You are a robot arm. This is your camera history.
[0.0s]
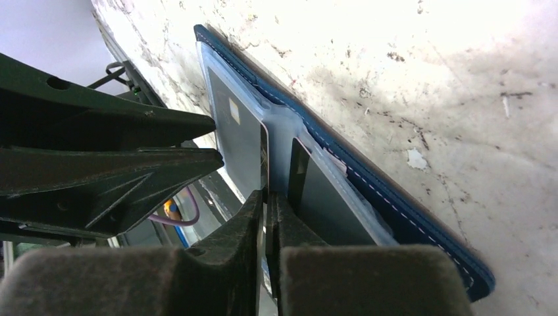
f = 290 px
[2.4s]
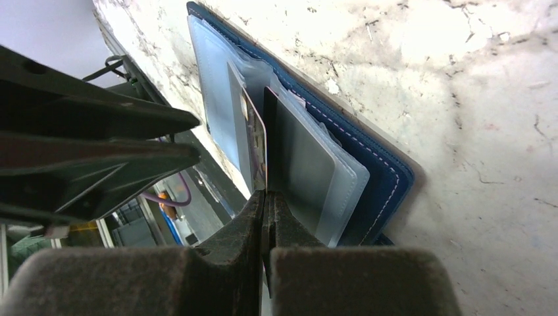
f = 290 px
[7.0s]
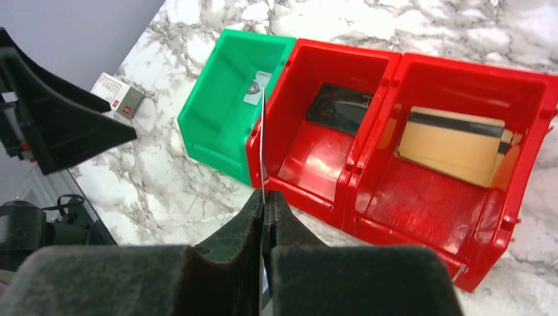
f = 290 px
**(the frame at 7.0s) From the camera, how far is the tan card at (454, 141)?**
28.5 cm

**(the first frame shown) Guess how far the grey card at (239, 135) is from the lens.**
15.2 cm

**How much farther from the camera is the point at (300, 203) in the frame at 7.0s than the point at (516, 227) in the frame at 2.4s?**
24.1 cm

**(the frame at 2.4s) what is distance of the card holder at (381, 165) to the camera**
9.5 cm

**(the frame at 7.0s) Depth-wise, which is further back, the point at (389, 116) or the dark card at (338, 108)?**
the dark card at (338, 108)

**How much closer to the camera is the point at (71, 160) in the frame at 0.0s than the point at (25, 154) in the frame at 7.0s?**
12.0 cm

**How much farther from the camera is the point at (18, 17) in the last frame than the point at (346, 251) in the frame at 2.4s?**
47.1 cm

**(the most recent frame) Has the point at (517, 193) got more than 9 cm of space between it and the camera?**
yes

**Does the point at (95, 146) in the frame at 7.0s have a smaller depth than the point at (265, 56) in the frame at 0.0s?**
no

